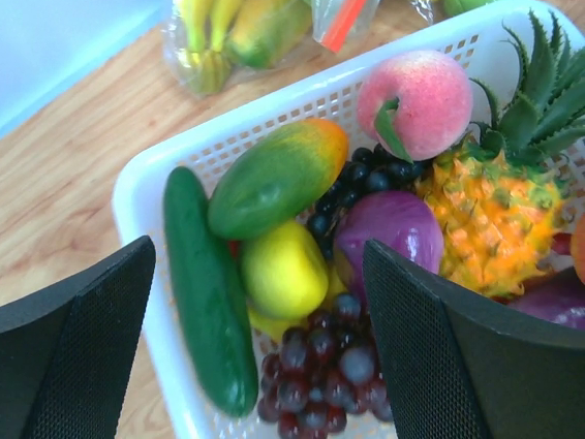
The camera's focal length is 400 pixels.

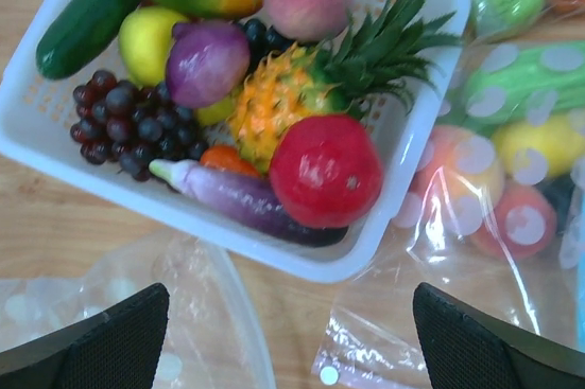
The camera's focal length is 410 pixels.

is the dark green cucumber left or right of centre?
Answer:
Left
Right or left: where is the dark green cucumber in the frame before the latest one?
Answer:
Left
